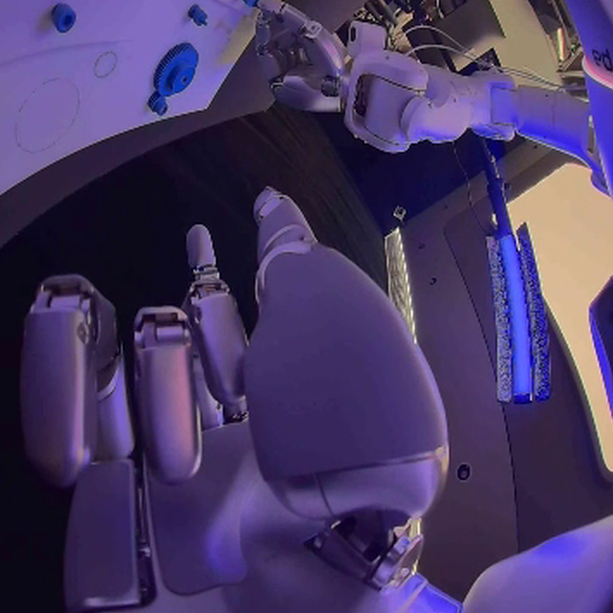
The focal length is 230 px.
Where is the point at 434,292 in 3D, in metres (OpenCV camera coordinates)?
(1.336, -0.094, 2.270)

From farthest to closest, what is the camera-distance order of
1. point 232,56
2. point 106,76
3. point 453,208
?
1. point 453,208
2. point 232,56
3. point 106,76

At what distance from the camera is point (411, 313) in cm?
234.9

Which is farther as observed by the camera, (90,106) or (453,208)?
(453,208)

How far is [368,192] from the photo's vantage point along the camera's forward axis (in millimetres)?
2964

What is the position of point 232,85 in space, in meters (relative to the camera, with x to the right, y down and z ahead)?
(-0.133, -0.351, 0.359)

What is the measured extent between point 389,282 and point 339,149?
1446 mm

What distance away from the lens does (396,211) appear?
3.084 m

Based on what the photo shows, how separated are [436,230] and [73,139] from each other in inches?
125.36

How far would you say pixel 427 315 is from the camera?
220.2 cm

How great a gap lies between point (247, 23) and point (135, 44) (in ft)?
0.592

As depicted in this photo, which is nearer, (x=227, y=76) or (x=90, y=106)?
(x=90, y=106)

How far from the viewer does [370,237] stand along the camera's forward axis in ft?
9.057

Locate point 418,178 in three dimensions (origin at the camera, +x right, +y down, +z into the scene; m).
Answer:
(1.530, -1.298, 2.749)

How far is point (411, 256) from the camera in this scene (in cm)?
272.6

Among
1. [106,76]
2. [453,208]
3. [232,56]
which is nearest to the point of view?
[106,76]

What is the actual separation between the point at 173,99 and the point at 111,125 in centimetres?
10.4

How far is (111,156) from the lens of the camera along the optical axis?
0.211 metres

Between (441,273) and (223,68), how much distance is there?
8.490ft

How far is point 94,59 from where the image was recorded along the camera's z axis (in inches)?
3.44

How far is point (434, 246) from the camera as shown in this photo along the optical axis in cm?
255.7

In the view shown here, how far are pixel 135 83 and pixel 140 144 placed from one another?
0.425 feet

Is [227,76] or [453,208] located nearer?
[227,76]
